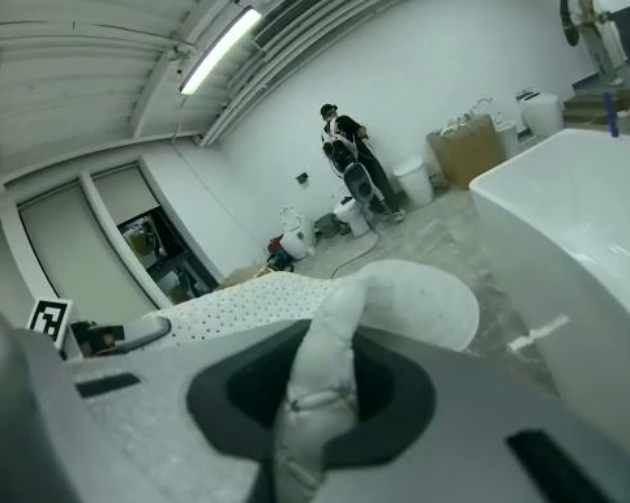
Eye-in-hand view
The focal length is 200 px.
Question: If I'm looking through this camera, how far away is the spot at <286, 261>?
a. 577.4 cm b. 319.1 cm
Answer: b.

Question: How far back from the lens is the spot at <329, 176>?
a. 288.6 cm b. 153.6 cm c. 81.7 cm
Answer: a.

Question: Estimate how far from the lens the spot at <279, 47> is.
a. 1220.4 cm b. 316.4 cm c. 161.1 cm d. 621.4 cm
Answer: c.

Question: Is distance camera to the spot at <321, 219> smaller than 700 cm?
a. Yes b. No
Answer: a.

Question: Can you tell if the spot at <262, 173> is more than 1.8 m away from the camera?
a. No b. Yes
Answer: b.

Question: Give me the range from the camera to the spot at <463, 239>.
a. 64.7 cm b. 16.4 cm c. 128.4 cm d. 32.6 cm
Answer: c.

